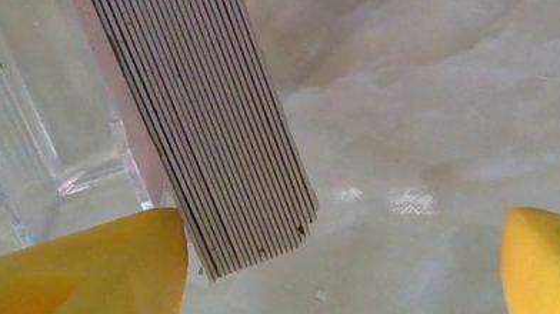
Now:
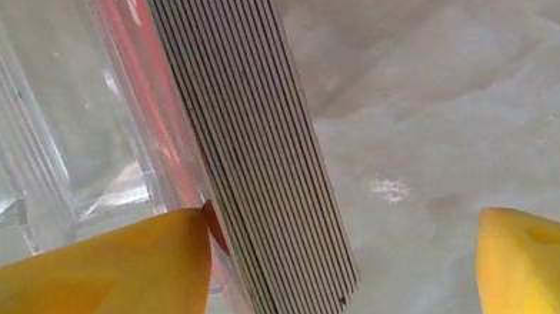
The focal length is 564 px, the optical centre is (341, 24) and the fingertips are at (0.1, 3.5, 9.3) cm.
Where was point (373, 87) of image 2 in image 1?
[356, 52]
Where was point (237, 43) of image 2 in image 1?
out of view
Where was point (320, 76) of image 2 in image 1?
[301, 42]
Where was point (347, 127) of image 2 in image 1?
[332, 95]
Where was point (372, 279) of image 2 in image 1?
[368, 257]
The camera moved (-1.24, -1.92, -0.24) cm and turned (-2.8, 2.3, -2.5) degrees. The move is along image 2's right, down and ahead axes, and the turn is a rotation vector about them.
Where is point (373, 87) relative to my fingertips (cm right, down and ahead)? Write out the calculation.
In image 1: (356, 52)
Lens distortion: small
Corrected for the turn = (356, 52) rotated by (2.8, -2.3, 2.5) degrees = (333, 25)
Shift in y = 25 − 87 = -62 px
Pixels from centre = 25 − 24 = 1 px
Depth = (focal length × move down − pixels from centre × move ahead) / shift = (564 × (-1.92) − 1 × (-0.24)) / (-62) = (-1082.88 − (-0.24)) / (-62) = -1082.64 / (-62) = 17.5 cm
Right of the camera = (x − centre x) × depth / focal length = (373 − 341) × 17.5 / 564 = 1.0 cm
Down from the camera = (y − centre y) × depth / focal length = (87 − 24) × 17.5 / 564 = 2.0 cm
Offset = (right, down, depth) − fingertips = (1.0, 2.0, 17.5) − (0.1, 3.5, 9.3) = (0.9, -1.5, 8.2) cm
If I closed now, would that point be between the fingertips? no
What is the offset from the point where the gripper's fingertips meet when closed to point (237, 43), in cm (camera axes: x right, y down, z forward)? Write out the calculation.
In image 1: out of view, so can't triangulate
Depth by eye ≈ 8.4 cm
Right of the camera = (x − centre x) × depth / focal length = (237 − 341) × 8.4 / 564 = -1.5 cm
Down from the camera = (y − centre y) × depth / focal length = (43 − 24) × 8.4 / 564 = 0.3 cm
Offset = (right, down, depth) − fingertips = (-1.5, 0.3, 8.4) − (0.1, 3.5, 9.3) = (-1.6, -3.2, -0.9) cm
If I closed now, would that point be between the fingertips? no
